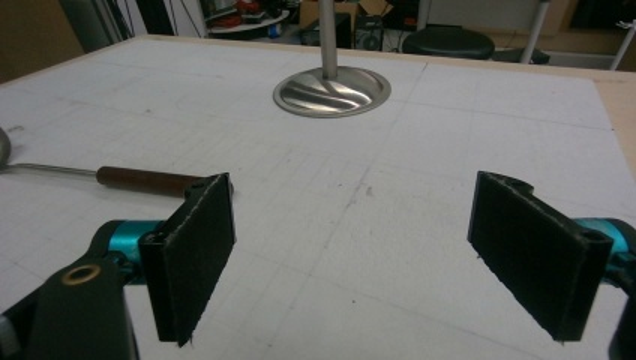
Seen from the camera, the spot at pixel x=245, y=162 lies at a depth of 30.3 centimeters.
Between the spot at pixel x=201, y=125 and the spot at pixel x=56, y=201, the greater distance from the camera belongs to the spot at pixel x=201, y=125.
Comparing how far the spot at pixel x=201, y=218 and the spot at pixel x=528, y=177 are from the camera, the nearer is the spot at pixel x=201, y=218.
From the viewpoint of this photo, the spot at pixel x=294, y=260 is 21.4 centimeters away.
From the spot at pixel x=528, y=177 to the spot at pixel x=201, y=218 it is 26.9 centimeters.
